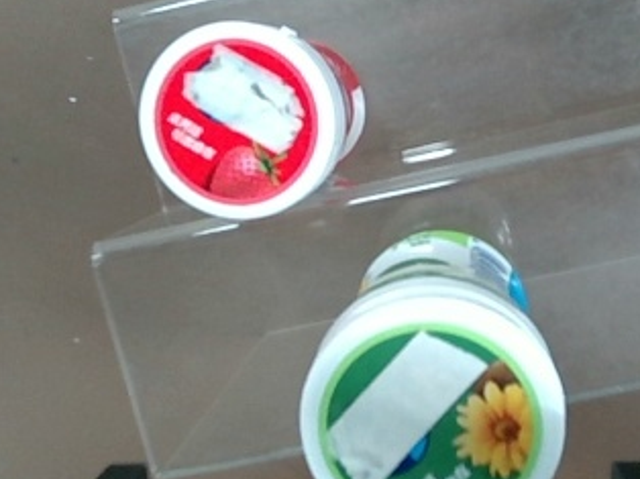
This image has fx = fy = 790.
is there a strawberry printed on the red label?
Yes, there's a strawberry near the bottom of the red label.

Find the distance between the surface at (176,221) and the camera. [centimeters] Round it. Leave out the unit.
25

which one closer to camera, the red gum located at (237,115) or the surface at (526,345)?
surface at (526,345)

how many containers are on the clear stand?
Two containers

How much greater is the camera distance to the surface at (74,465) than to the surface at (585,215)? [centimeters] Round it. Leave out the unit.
22

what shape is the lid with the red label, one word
Round

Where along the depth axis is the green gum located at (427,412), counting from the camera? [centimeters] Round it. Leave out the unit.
16

